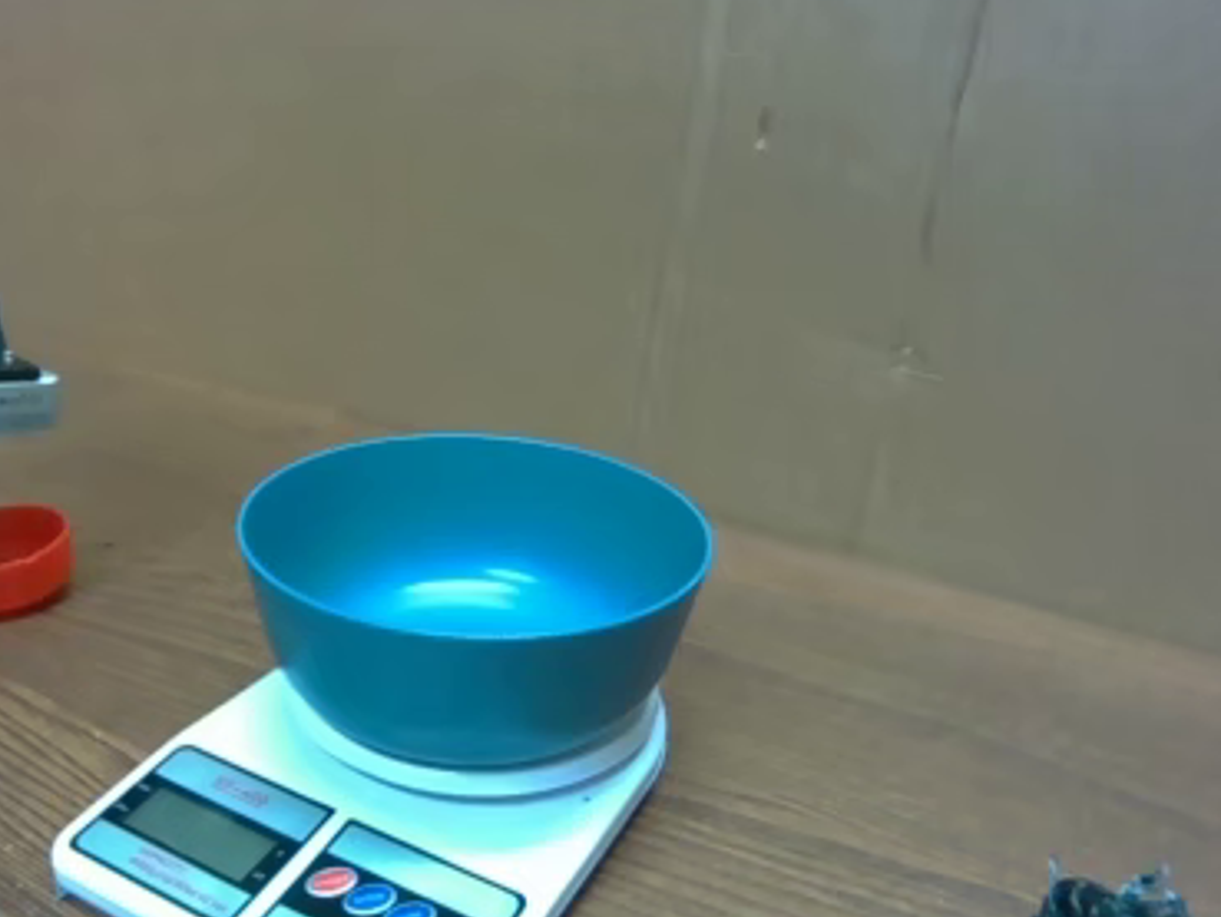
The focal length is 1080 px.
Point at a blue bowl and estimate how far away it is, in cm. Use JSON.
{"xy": [478, 564], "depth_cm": 46.1}
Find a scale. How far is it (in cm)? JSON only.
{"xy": [362, 878], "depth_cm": 33.3}
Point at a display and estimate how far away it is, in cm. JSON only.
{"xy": [177, 822], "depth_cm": 35.1}
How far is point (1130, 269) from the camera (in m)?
0.516
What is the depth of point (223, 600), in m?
0.525
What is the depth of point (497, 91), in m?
0.655
